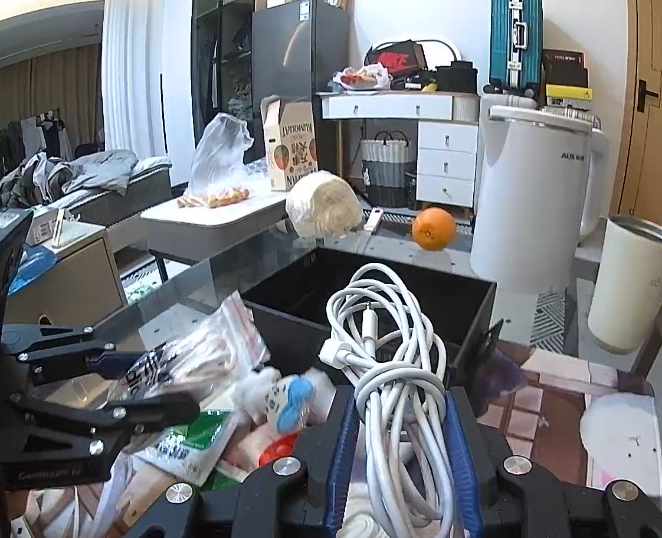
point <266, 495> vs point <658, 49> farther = point <658, 49>
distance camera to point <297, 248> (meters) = 0.568
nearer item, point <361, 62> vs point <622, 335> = point <622, 335>
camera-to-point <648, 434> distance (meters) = 0.178
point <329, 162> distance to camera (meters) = 2.458
